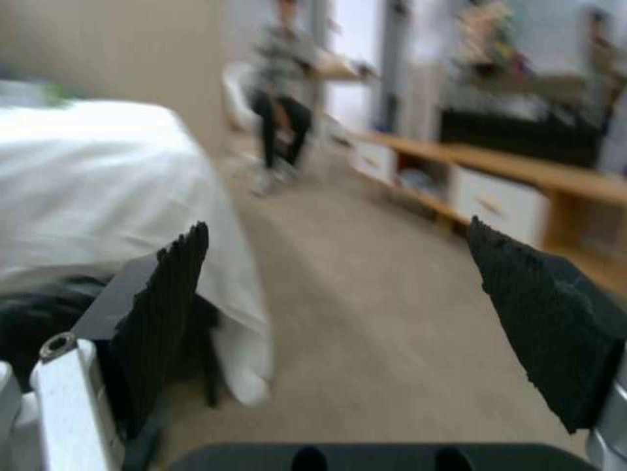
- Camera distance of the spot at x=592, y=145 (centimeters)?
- 148.0 cm
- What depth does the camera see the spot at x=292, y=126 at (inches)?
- 111.9 in
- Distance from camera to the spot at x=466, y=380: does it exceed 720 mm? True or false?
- True
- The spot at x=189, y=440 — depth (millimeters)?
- 801 mm
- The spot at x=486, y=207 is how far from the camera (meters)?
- 1.640 m
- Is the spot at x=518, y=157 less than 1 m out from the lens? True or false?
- False
